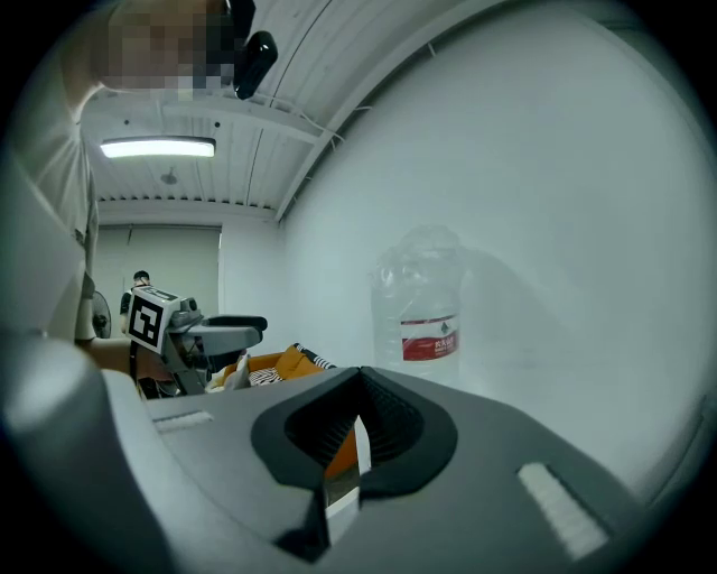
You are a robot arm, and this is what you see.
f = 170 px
When point 397,227 and point 276,311 are compared by distance to the camera, the closer is point 397,227.
When point 490,164 and point 315,200 are compared by distance to the camera, the closer is point 490,164.
When point 223,349 and point 478,219 are compared by distance to the camera, the closer is point 223,349.
The distance between the lens and point 326,137 is 49.7 in.
